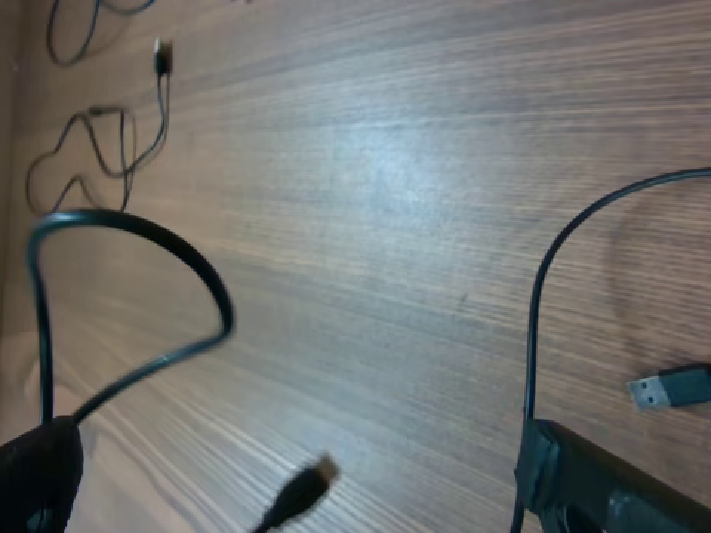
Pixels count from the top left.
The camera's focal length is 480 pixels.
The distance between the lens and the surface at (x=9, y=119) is 0.666 m.
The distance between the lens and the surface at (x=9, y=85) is 0.657 m.
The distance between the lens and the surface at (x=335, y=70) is 0.320 m.
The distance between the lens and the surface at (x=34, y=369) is 0.618 m.
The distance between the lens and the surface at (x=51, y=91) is 0.591 m.
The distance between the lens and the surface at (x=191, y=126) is 0.412 m.
